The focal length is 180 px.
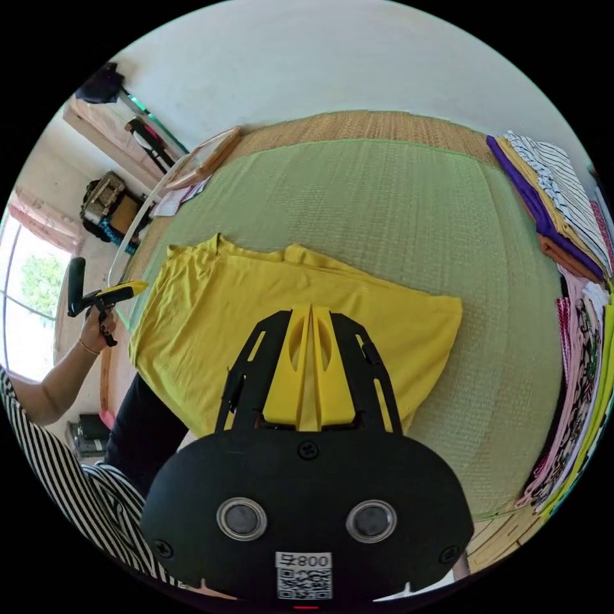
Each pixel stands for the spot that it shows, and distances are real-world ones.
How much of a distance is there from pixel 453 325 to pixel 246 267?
0.375 metres

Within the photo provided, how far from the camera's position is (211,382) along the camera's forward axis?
0.303m

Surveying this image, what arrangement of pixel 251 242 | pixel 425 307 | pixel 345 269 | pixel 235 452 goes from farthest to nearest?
pixel 251 242, pixel 345 269, pixel 425 307, pixel 235 452

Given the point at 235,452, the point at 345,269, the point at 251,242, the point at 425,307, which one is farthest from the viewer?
the point at 251,242

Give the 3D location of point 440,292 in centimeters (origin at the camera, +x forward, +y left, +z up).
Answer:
(23.1, -20.0, 3.1)

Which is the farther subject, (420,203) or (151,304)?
(151,304)

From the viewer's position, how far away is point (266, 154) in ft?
1.599

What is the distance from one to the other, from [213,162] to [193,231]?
405 mm

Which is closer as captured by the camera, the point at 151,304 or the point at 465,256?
the point at 465,256

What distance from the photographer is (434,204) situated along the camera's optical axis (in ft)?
0.865

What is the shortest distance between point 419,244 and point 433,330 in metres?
0.152

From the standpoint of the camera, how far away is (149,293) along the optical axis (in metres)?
0.501

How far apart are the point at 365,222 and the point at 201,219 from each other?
52.9 centimetres

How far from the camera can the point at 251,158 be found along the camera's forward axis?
513 mm

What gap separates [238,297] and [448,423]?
414mm

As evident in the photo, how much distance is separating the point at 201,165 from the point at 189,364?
809 millimetres

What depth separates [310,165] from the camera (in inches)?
15.51

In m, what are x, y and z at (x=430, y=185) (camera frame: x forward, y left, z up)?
(0.274, -0.260, 0.271)

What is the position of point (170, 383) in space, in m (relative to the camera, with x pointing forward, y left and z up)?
(0.336, 0.332, -0.169)

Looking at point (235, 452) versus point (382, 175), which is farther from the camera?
point (382, 175)

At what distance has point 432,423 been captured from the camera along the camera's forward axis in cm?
18.6

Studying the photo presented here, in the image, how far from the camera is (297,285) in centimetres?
29.9

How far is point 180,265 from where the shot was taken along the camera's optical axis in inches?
17.26
